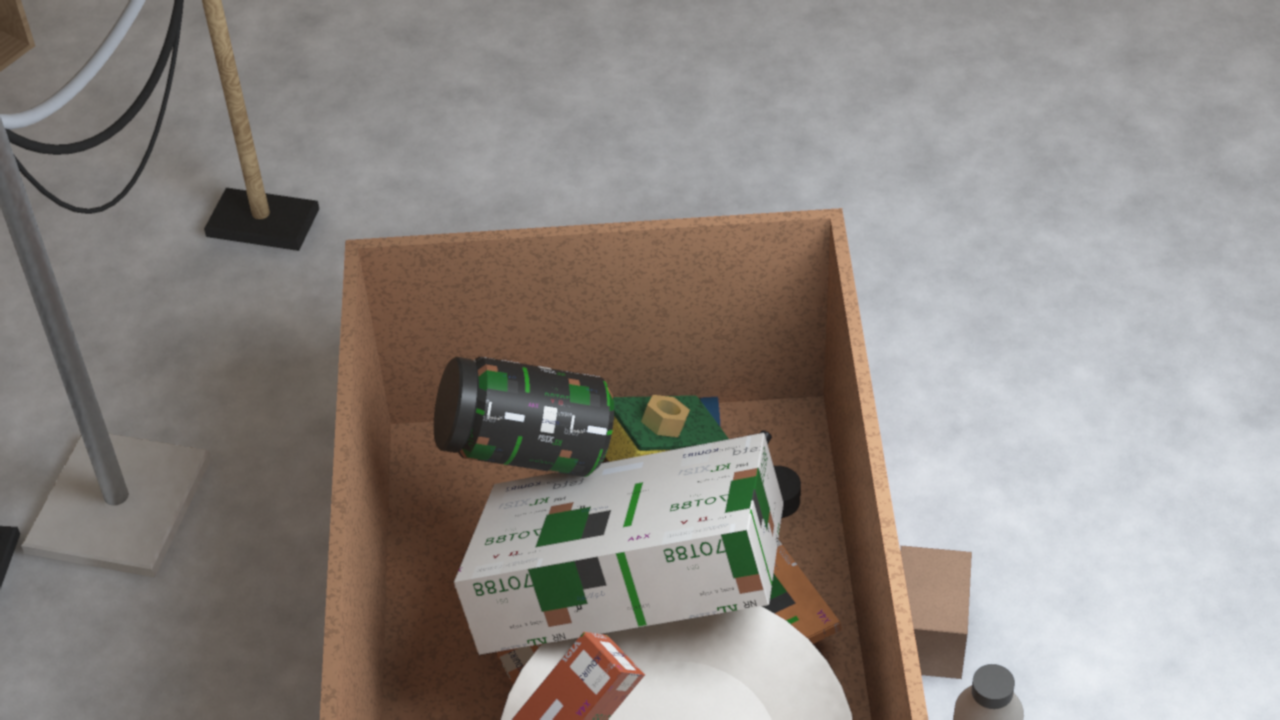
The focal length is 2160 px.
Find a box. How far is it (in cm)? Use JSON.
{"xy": [938, 607], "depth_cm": 166.0}
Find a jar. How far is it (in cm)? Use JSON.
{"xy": [523, 415], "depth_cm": 160.7}
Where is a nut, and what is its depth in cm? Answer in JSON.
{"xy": [665, 416], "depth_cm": 172.1}
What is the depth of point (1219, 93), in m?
2.139
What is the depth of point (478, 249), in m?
1.731
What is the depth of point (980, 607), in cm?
173.5
